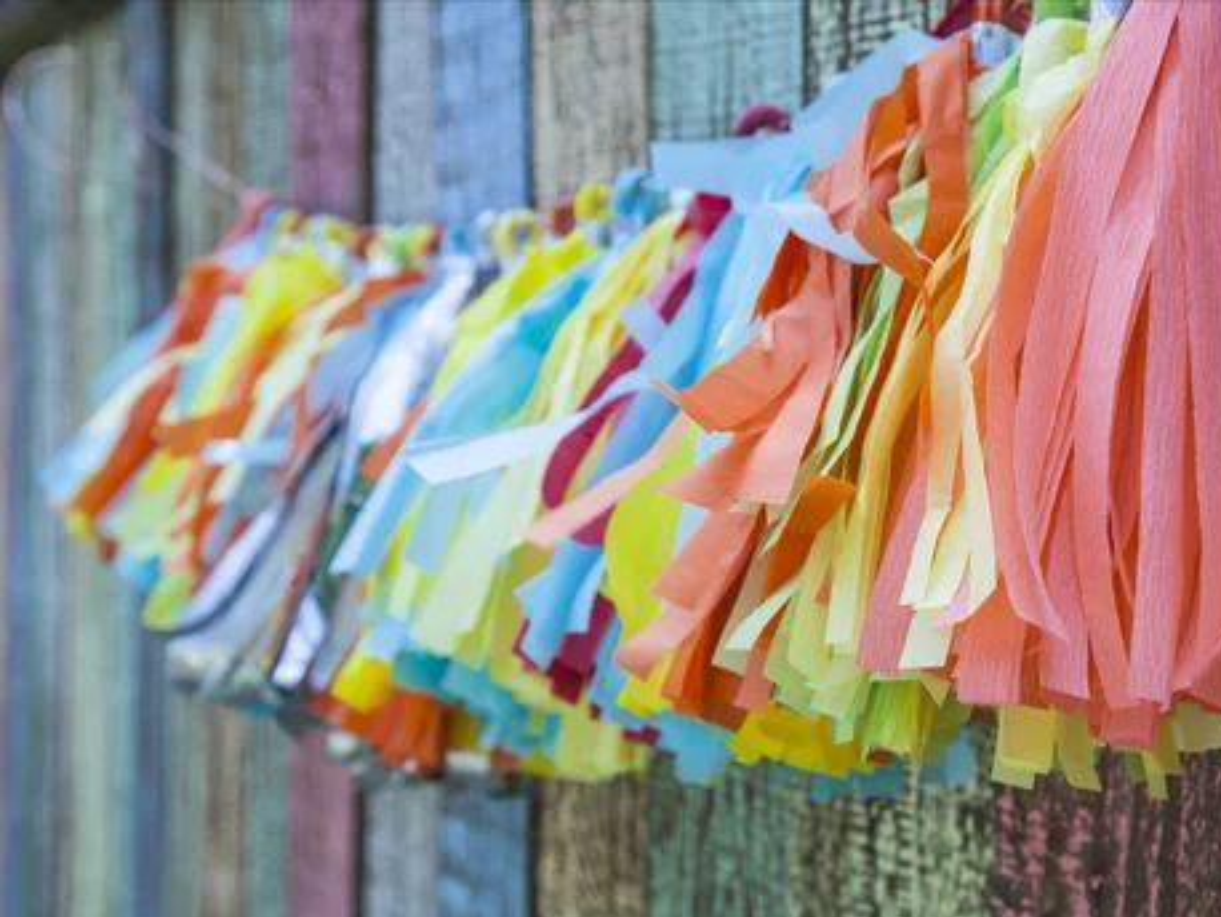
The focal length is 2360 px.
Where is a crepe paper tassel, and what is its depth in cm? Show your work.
Location: (790, 393)
Endpoints: (667, 697), (945, 46)
Span in pixels = √((945 - 667)² + (697 - 46)²) = 708 px
True span ≈ 23.0 cm
Depth = focal length × true span / span in pixels = 2360 × 23.0 / 708 = 76.7 cm
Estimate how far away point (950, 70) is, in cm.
80.1
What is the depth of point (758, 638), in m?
0.74
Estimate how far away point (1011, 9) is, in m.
0.85
